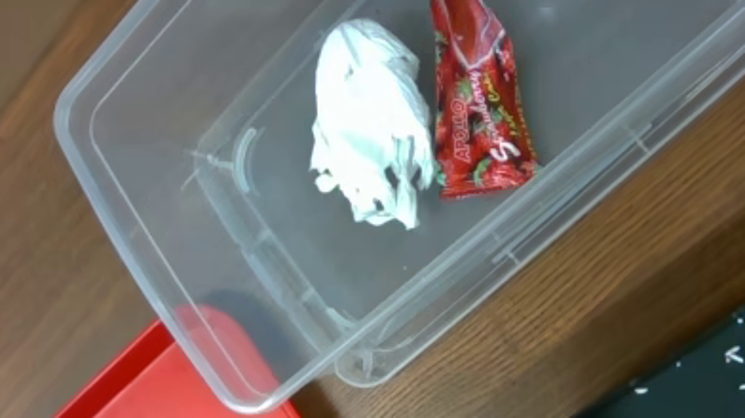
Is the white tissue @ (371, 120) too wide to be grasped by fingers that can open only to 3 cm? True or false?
True.
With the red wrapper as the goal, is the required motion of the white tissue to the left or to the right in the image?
Right.
